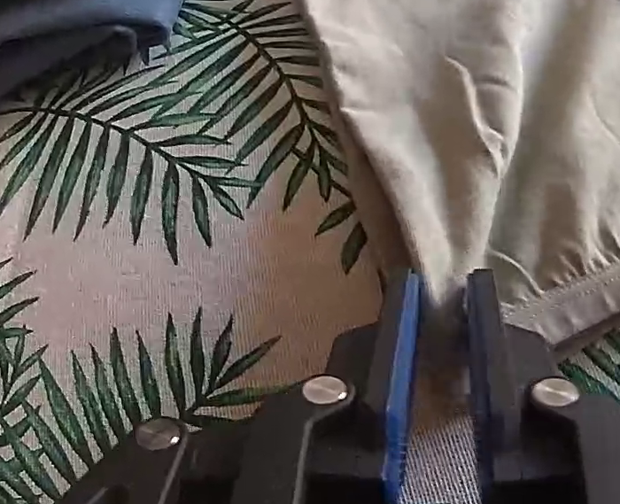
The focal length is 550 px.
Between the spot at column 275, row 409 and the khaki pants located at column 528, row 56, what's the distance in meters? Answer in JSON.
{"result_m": 0.16}
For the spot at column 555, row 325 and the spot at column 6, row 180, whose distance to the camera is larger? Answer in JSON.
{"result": "spot at column 6, row 180"}
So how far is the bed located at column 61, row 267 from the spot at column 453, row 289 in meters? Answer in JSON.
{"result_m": 0.13}
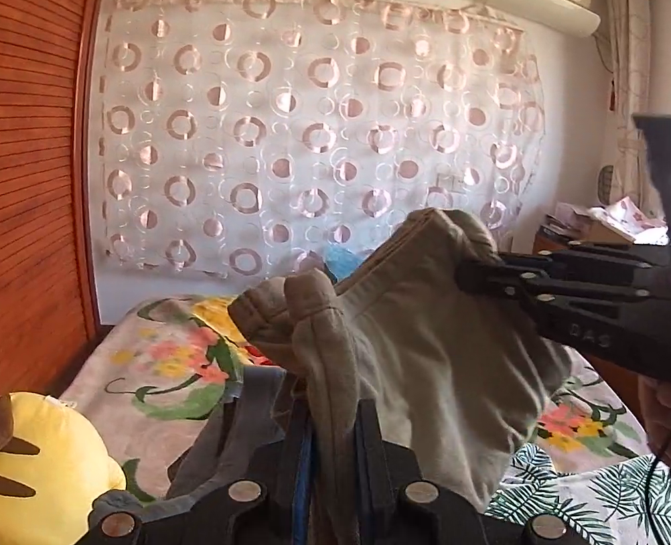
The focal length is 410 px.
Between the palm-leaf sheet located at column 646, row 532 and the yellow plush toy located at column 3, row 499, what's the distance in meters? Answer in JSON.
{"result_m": 0.75}
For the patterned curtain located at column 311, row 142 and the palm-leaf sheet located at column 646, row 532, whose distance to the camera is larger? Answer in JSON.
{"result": "patterned curtain"}
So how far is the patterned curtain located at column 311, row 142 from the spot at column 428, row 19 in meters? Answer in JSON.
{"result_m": 0.90}
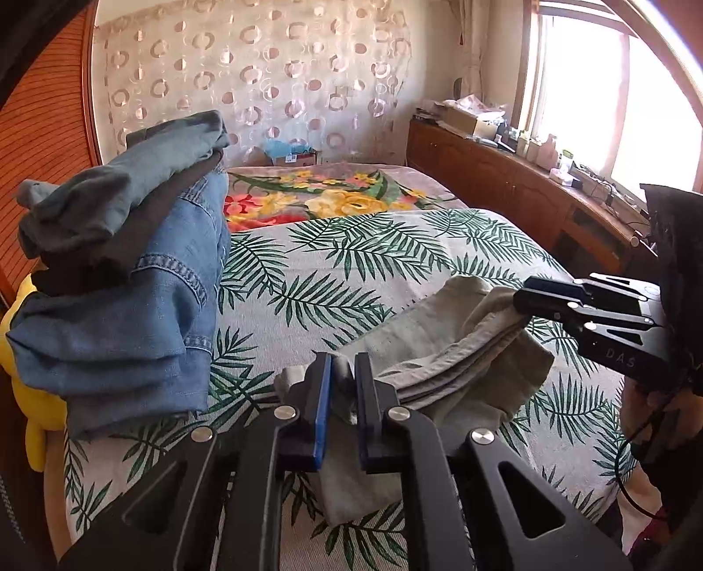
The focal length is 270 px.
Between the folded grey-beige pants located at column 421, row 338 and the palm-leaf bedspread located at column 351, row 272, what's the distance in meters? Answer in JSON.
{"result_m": 0.11}
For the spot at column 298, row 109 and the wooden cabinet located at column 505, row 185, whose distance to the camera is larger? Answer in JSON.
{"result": "spot at column 298, row 109"}
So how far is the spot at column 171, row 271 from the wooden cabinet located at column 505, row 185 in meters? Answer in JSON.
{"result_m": 1.70}
